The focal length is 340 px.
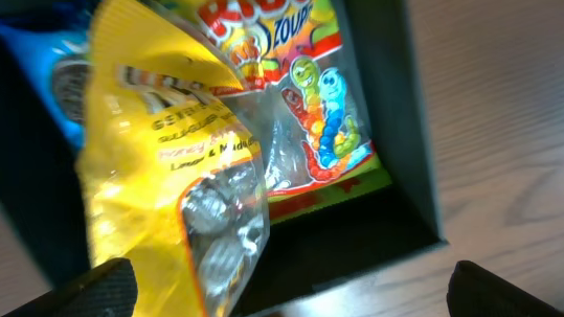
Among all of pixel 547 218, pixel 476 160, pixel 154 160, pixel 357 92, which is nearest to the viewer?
pixel 154 160

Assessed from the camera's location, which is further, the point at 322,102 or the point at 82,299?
the point at 322,102

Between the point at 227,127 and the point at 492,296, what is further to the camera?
the point at 227,127

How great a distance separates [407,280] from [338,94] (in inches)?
7.23

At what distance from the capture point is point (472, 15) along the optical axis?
22.9 cm

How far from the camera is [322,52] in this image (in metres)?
0.201

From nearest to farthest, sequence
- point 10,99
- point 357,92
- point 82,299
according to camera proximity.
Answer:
point 82,299 → point 10,99 → point 357,92

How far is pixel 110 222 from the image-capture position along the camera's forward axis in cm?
13.5

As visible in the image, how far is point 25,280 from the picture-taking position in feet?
0.782

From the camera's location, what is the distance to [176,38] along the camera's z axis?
13.1cm

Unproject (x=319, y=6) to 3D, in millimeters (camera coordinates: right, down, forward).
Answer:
(22, -88, 195)

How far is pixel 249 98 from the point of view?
0.193m

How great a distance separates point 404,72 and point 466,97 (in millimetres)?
110

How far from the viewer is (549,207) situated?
0.949ft

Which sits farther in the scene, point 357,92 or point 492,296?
point 357,92

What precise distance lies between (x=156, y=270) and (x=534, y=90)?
287 mm

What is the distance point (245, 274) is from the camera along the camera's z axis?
6.09 inches

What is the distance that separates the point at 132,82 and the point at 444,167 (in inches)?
9.02

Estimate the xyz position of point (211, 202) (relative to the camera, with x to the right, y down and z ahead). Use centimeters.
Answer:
(-3.0, 1.9, 14.8)

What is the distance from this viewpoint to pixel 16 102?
172 millimetres

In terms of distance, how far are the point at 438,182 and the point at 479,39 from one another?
0.109 meters

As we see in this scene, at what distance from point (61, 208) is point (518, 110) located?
1.033ft

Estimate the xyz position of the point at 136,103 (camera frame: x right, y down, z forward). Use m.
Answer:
(-0.055, -0.021, 0.129)
